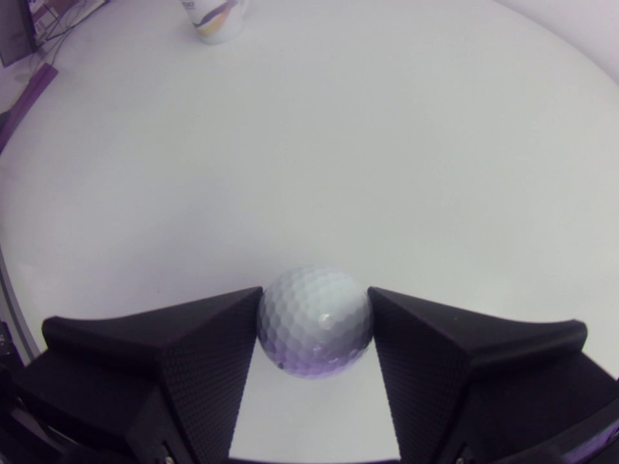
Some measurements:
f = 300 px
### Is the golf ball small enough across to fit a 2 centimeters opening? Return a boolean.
False

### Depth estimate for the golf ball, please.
10.4 centimeters.

